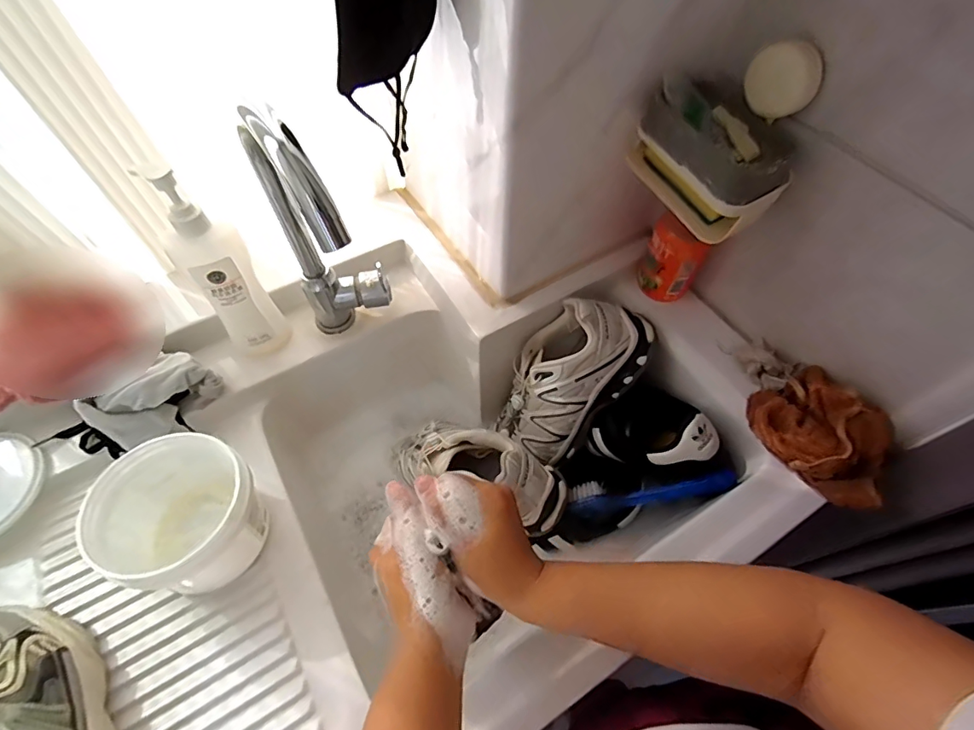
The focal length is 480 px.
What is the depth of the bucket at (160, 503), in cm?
42.4
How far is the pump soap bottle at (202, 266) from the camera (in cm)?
47.8
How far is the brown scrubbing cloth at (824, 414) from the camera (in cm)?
48.0
